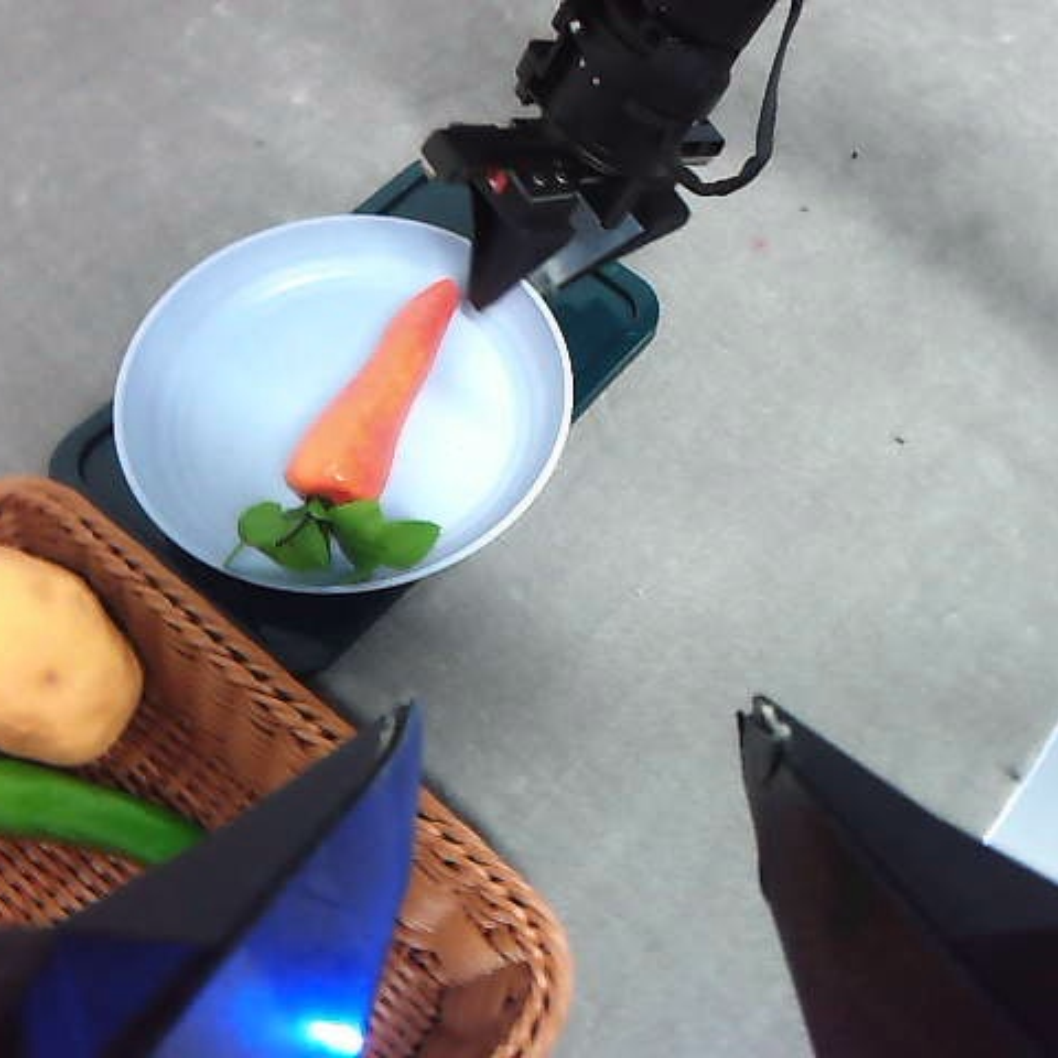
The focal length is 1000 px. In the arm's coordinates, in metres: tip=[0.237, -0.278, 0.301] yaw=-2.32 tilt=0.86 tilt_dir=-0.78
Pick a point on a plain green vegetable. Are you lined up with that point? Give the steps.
Plain green vegetable: at (38, 801)
Where the gripper would land, going straight down: (565, 967)
Error right in the picture ≈ -0.185 m
Error up in the picture ≈ 0.055 m
Picture right, in the arm's axes = (cos(yaw), sin(yaw)) = (cos(-2.32), sin(-2.32)) = (-0.681, -0.732)
Picture up, in the arm's axes = (-sin(yaw), cos(yaw)) = (0.732, -0.681)
Move = error right × picture right + error up × picture up = -0.185 × (-0.681, -0.732) + 0.055 × (0.732, -0.681) = (0.166, 0.098) m
Target = tip + move = (0.237, -0.278) + (0.166, 0.098) = (0.403, -0.180) m
Distance to move = √(0.166² + 0.098²) = 0.193 m
Lined up (within 0.02 m)? 0.193 ≥ 0.02, so no
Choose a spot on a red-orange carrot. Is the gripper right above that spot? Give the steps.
Red-orange carrot: at (373, 400)
Where the gripper would land, going straight down: (565, 967)
Error right in the picture ≈ -0.086 m
Error up in the picture ≈ 0.230 m
Picture right, in the arm's axes = (cos(yaw), sin(yaw)) = (cos(-2.32), sin(-2.32)) = (-0.681, -0.732)
Picture up, in the arm's axes = (-sin(yaw), cos(yaw)) = (0.732, -0.681)
Move = error right × picture right + error up × picture up = -0.086 × (-0.681, -0.732) + 0.230 × (0.732, -0.681) = (0.227, -0.094) m
Target = tip + move = (0.237, -0.278) + (0.227, -0.094) = (0.464, -0.372) m
Distance to move = √(0.227² + (-0.094)²) = 0.246 m
Lined up (within 0.02 m)? 0.246 ≥ 0.02, so no
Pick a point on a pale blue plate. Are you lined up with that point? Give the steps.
Pale blue plate: at (217, 355)
Where the gripper would land, going straight down: (565, 967)
Error right in the picture ≈ -0.168 m
Error up in the picture ≈ 0.274 m
Picture right, in the arm's axes = (cos(yaw), sin(yaw)) = (cos(-2.32), sin(-2.32)) = (-0.681, -0.732)
Picture up, in the arm's axes = (-sin(yaw), cos(yaw)) = (0.732, -0.681)
Move = error right × picture right + error up × picture up = -0.168 × (-0.681, -0.732) + 0.274 × (0.732, -0.681) = (0.315, -0.064) m
Target = tip + move = (0.237, -0.278) + (0.315, -0.064) = (0.552, -0.342) m
Distance to move = √(0.315² + (-0.064)²) = 0.321 m
Lined up (within 0.02 m)? 0.321 ≥ 0.02, so no
